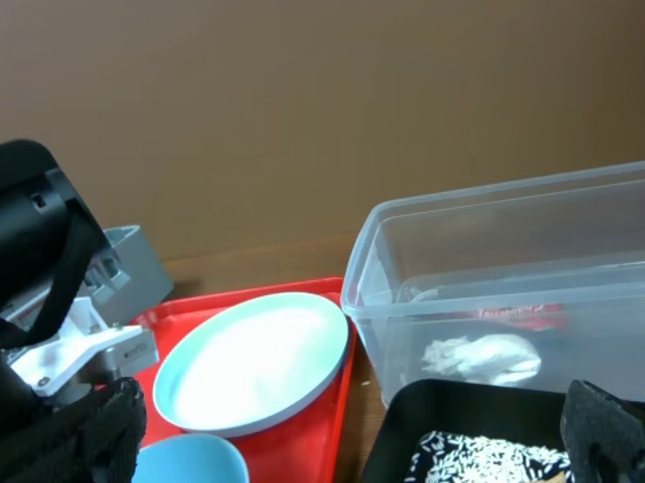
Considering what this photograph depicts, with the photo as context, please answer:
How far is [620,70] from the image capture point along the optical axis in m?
0.473

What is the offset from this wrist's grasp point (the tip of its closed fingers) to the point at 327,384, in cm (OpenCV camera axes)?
(-0.2, 8.1, 25.7)

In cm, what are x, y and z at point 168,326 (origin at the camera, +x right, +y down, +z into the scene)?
(-18.4, 10.2, 53.7)

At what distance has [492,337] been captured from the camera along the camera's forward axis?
261 millimetres

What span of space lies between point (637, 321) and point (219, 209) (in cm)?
57.4

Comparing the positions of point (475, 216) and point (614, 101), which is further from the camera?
point (614, 101)

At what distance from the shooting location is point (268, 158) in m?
0.629

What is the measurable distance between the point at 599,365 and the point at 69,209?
29.9 cm

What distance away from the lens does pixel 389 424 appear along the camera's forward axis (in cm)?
27.2

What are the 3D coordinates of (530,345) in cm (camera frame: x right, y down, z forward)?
(12.6, 6.3, 25.5)

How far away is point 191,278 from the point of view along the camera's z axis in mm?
657

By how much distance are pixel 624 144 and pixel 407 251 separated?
1.050 feet

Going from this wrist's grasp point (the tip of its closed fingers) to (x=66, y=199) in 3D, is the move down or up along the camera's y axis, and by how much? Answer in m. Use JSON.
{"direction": "up", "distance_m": 0.054}

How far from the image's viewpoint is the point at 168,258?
755mm

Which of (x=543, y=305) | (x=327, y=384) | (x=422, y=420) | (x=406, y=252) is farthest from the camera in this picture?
(x=406, y=252)

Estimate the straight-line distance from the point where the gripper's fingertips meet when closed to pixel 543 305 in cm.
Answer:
18.4

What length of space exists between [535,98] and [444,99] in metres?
0.109

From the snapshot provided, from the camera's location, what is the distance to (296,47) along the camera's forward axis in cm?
55.1

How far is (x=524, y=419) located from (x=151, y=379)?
35.4 cm

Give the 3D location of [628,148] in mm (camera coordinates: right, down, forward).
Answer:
(377, -115, 508)

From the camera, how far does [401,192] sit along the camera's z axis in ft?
1.986

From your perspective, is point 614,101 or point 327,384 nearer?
point 327,384

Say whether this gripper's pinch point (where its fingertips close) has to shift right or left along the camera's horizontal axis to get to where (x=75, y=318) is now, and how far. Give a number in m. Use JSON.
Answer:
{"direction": "left", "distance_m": 0.159}

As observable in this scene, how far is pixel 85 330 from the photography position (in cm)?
28.0

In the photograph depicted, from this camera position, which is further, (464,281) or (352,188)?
(352,188)

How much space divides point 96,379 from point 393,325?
0.173m

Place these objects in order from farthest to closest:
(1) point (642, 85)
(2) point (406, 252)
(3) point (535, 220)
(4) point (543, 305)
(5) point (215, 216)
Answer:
(5) point (215, 216)
(1) point (642, 85)
(2) point (406, 252)
(3) point (535, 220)
(4) point (543, 305)
